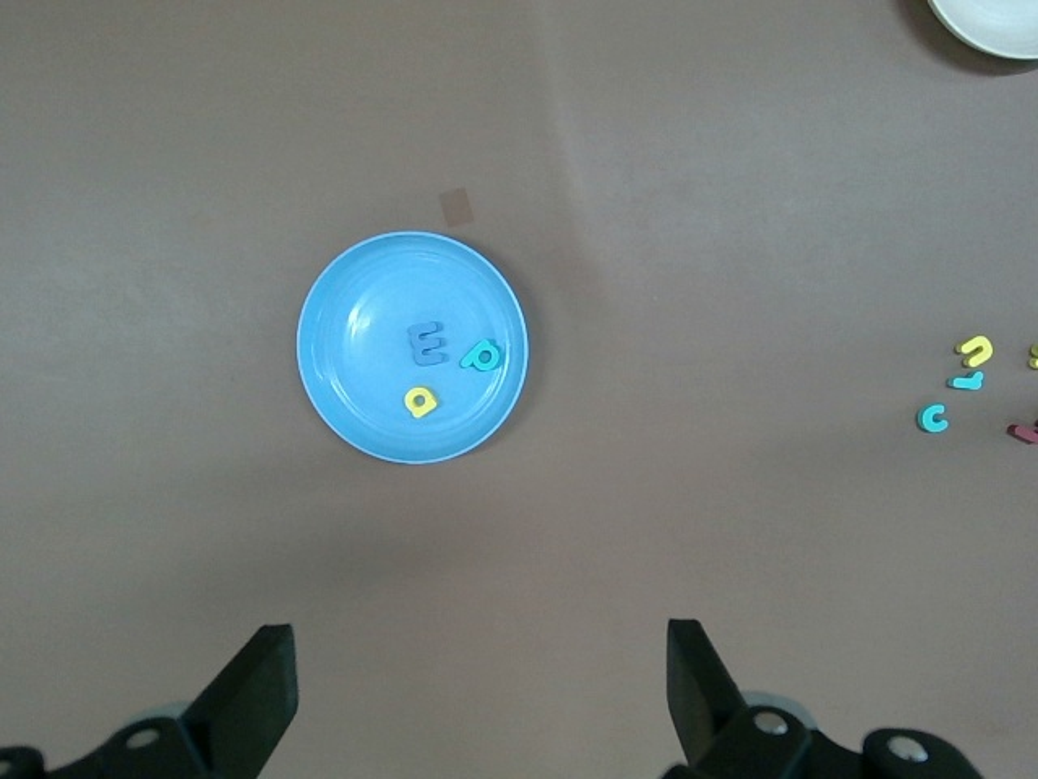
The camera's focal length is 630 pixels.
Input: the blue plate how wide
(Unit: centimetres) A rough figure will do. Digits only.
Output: 20
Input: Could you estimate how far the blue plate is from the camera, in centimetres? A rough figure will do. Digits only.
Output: 56
